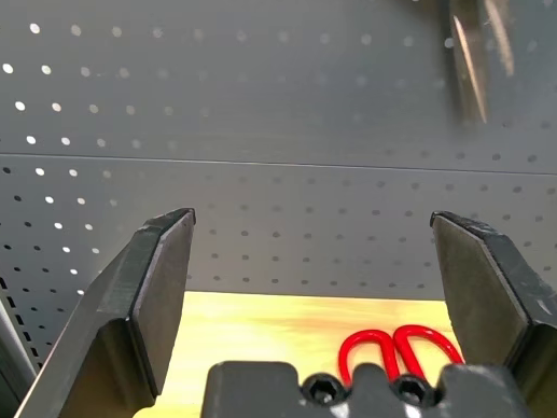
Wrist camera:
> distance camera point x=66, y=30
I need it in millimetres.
The camera is 238 mm from point x=66, y=30.
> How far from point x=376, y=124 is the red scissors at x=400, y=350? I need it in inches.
Estimated: 6.4 in.
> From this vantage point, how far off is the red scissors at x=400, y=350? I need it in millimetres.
That's 305 mm.
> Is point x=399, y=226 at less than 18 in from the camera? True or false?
True
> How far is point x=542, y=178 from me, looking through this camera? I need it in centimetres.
Around 28.0 cm.
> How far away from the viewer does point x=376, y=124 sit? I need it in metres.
Roughly 0.262 m.
